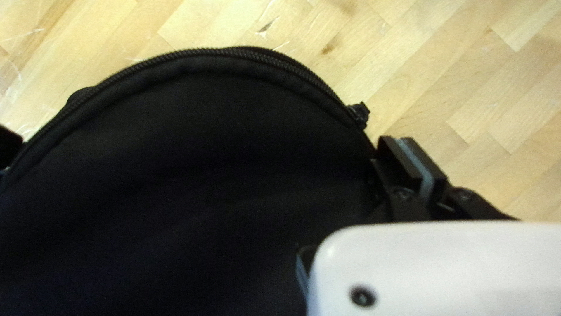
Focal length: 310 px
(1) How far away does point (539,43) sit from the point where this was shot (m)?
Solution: ~0.236 meters
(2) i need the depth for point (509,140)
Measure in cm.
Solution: ~24.3 centimeters
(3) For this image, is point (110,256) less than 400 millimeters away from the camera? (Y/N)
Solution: Y
